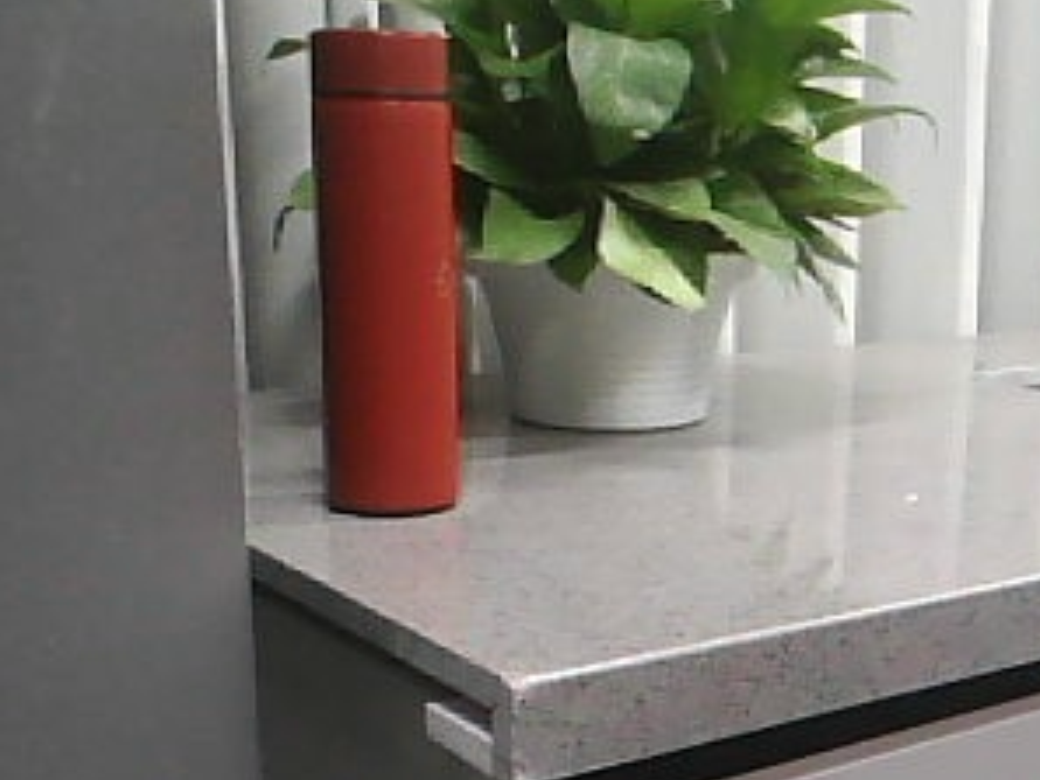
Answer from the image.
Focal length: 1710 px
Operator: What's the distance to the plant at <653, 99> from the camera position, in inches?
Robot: Estimated at 36.9 in.
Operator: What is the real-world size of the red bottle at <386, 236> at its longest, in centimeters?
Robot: Approximately 22.8 cm.
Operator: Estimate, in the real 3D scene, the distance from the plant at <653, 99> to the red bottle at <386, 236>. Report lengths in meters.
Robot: Around 0.201 m.
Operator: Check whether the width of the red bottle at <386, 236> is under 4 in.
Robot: yes
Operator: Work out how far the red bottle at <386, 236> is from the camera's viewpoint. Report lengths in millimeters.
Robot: 807 mm.
